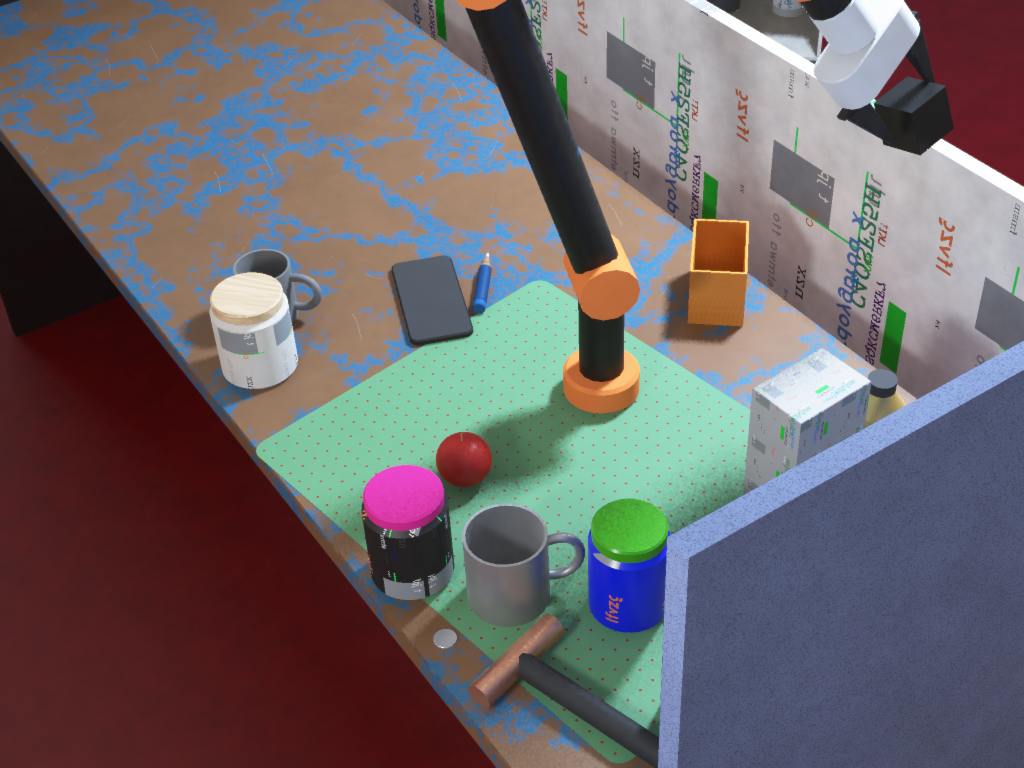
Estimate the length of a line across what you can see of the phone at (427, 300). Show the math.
Physical span ≈ 7.7 cm
Edges: (401, 308), (461, 292)
Span in pixels = √((461 - 401)² + (308 - 292)²) = 62 px
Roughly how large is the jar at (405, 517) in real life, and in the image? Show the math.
Physical span ≈ 13.3 cm
Edges: (398, 466), (418, 598)
Span in pixels = √((418 - 398)² + (598 - 466)²) = 134 px
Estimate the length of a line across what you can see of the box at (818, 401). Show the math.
Physical span ≈ 13.2 cm
Edges: (748, 441), (863, 377)
Span in pixels = √((863 - 748)² + (441 - 377)²) = 132 px
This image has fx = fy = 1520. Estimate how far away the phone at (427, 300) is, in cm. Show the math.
Distance from the camera = focal length · physical span / span in pixels = 1520 · 7.7 / 62 = 188.8 cm
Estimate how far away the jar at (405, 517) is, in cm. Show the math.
Distance from the camera = focal length · physical span / span in pixels = 1520 · 13.3 / 134 = 150.9 cm
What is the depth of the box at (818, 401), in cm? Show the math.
Distance from the camera = focal length · physical span / span in pixels = 1520 · 13.2 / 132 = 152.0 cm
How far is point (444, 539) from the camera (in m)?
1.486
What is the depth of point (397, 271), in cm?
191.3
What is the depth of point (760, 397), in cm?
150.0
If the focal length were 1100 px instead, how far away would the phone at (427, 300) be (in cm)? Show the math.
Distance from the camera = focal length · physical span / span in pixels = 1100 · 7.7 / 62 = 136.6 cm
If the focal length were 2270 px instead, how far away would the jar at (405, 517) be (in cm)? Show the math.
Distance from the camera = focal length · physical span / span in pixels = 2270 · 13.3 / 134 = 225.3 cm
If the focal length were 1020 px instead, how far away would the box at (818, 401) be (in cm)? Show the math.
Distance from the camera = focal length · physical span / span in pixels = 1020 · 13.2 / 132 = 102.0 cm
